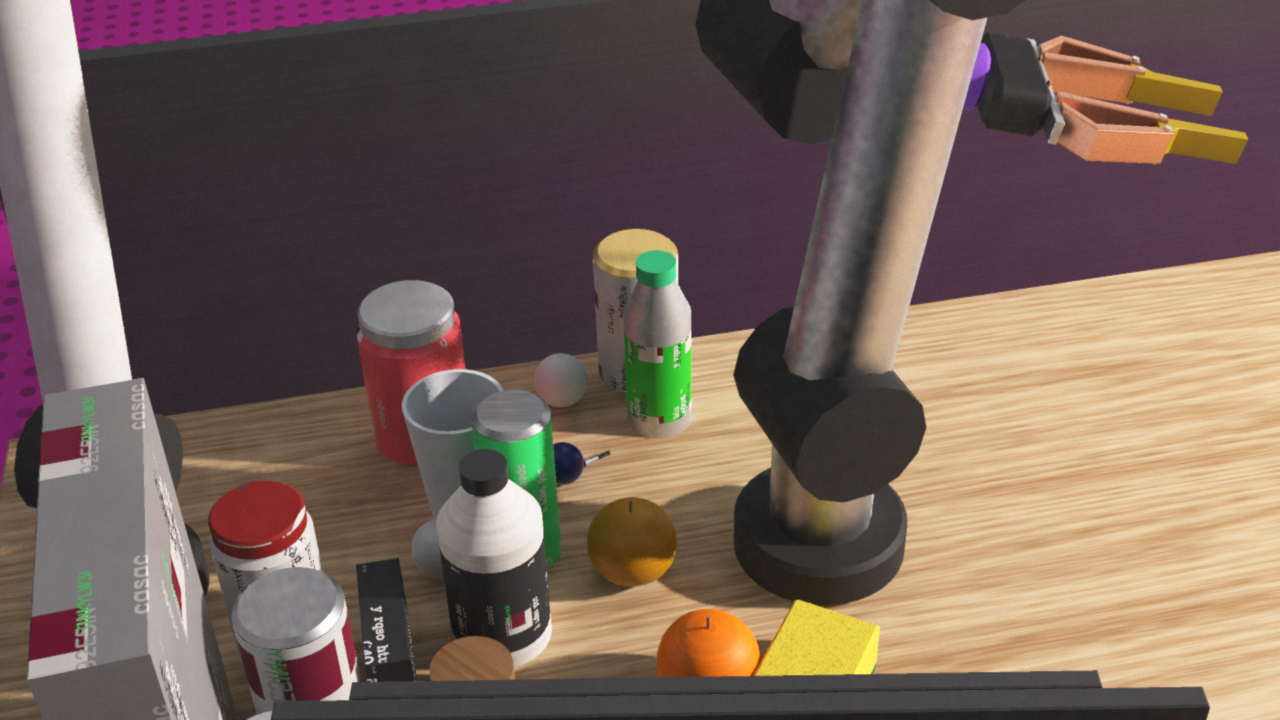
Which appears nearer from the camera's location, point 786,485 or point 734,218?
point 786,485

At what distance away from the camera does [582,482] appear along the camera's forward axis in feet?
3.88

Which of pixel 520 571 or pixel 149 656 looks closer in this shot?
pixel 149 656

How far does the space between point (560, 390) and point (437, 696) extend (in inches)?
15.83

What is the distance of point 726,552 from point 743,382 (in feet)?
0.46

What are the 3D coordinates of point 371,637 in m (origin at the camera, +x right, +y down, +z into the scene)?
(-0.167, 0.172, 0.971)

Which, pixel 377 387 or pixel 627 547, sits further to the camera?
pixel 377 387

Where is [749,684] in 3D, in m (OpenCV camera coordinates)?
(0.060, 0.179, 0.863)

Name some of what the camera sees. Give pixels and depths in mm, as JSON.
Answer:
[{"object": "box", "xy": [116, 571], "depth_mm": 739}, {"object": "can", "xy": [295, 638], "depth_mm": 901}]

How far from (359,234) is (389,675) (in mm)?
607

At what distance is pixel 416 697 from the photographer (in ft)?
2.83

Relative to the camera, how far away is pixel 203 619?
0.94 m

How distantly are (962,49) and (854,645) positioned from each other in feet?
1.24

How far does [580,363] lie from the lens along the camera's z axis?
1243 mm

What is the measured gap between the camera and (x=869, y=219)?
923 mm

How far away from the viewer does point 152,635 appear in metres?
0.72

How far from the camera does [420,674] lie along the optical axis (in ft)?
3.40

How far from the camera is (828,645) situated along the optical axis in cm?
99.3
